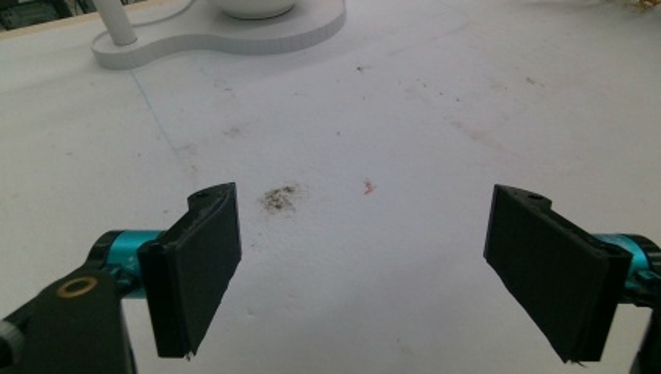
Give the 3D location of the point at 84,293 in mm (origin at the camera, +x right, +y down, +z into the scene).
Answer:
(-45, 19, 61)

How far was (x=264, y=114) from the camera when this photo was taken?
267 mm

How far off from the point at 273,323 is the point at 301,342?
0.016 meters

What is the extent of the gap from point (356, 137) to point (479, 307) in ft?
0.451

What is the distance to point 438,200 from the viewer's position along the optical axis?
0.678ft

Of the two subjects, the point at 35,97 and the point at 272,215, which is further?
the point at 35,97

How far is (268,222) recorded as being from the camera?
19.6cm

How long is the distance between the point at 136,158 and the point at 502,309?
0.241 m

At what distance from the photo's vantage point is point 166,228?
19.2 cm

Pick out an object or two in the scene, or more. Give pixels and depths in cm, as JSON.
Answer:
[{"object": "mat", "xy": [390, 141], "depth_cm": 24.5}]

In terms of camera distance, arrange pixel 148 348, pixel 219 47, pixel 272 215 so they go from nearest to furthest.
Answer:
1. pixel 148 348
2. pixel 272 215
3. pixel 219 47

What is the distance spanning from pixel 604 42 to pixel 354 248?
1.250 feet

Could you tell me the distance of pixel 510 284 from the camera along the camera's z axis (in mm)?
93

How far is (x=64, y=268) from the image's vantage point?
6.90 inches

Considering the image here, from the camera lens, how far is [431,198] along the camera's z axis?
0.207 metres

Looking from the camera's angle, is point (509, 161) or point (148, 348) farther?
point (509, 161)

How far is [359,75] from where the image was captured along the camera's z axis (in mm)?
307

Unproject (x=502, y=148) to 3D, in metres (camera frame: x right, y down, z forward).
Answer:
(0.122, -0.027, 0.238)
